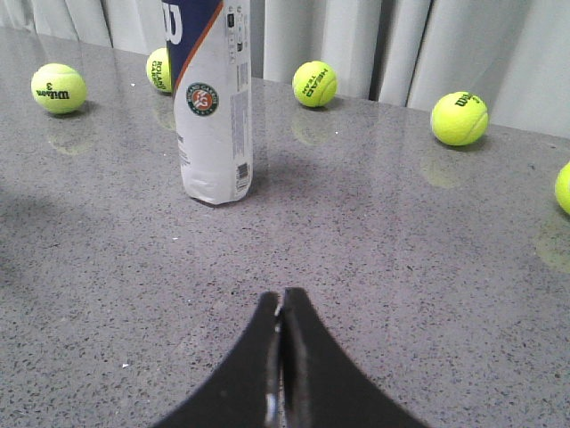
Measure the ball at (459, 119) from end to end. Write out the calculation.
True span ≈ 6.6 cm
Edges: (459, 92), (459, 145)
Span in pixels = 145 - 92 = 53 px
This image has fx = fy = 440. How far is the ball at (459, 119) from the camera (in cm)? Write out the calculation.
Depth = focal length * true span / span in pixels = 440 * 6.6 / 53 = 54.8 cm
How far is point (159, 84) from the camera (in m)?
0.69
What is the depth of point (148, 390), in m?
0.28
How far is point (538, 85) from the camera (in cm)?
60.3
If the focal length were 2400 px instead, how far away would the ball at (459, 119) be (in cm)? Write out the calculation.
Depth = focal length * true span / span in pixels = 2400 * 6.6 / 53 = 298.9 cm
